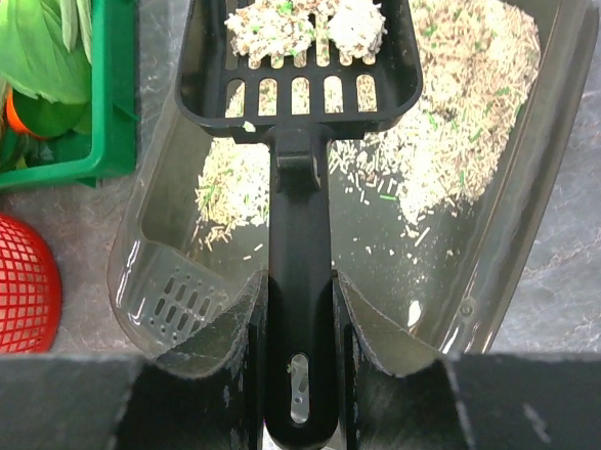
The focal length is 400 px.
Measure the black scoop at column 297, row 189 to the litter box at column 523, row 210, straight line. They're about 14.3 cm apart.
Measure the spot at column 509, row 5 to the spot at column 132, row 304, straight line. They're about 34.8 cm apart.
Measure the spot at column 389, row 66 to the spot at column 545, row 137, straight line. They're about 9.8 cm apart.
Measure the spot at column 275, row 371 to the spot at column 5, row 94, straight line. They're about 39.9 cm apart.
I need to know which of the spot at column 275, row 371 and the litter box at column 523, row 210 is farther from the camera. The litter box at column 523, row 210 is the farther one.
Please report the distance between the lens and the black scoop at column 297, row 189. 14.3 cm, roughly.
